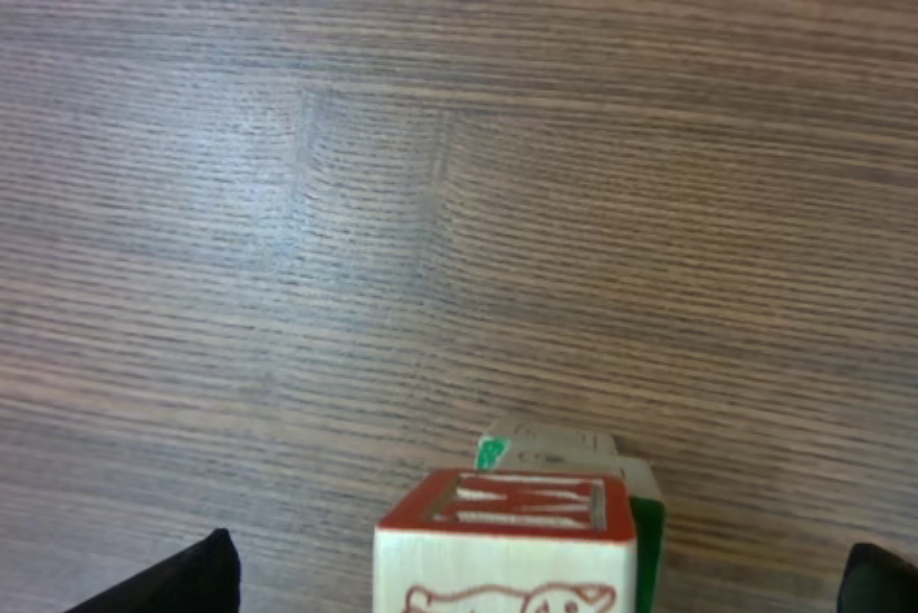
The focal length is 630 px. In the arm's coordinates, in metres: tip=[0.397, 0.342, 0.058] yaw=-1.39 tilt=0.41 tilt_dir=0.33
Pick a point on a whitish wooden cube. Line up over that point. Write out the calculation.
Whitish wooden cube: pixel (504, 546)
Spot straight below the gripper: (538, 572)
Error right in the image ≈ -0.002 m
Error up in the image ≈ 0.011 m
Image right, in the arm's axes = (cos(yaw), sin(yaw)) = (cos(-1.39), sin(-1.39)) = (0.180, -0.984)
Image up, in the arm's axes = (-sin(yaw), cos(yaw)) = (0.984, 0.180)
Move = error right × image right + error up × image up = -0.002 × (0.180, -0.984) + 0.011 × (0.984, 0.180) = (0.010, 0.004) m
New position = tip + move = (0.397, 0.342) + (0.010, 0.004) = (0.407, 0.346) m
Length of the move = √(0.010² + 0.004²) = 0.011 m
Lined up already (within 0.02 m)? 0.011 < 0.02, so yes
